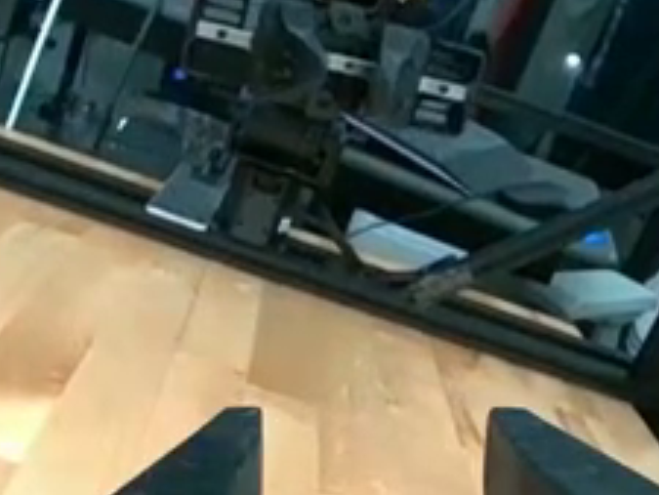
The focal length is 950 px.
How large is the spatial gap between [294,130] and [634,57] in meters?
3.34

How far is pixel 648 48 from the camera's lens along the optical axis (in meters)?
3.77

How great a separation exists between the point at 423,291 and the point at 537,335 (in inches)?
4.60

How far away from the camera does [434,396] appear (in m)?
0.66

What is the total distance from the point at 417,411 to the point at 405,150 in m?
0.51

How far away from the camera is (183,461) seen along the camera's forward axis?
0.09m

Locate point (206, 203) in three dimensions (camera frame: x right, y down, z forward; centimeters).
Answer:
(-10.6, -3.7, 81.2)

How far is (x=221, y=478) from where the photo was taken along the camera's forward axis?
0.271 feet

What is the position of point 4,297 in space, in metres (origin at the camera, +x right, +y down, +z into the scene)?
(-0.193, 0.030, 0.554)

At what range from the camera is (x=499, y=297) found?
0.98 meters

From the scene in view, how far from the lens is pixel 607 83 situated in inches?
149.93

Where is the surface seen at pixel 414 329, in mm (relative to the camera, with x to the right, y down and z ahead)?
(69, 68, 784)

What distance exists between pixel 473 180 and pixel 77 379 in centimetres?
70.0

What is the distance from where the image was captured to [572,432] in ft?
2.29

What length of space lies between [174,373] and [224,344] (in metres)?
0.07

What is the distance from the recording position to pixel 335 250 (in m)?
0.85

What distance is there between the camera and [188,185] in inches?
32.90
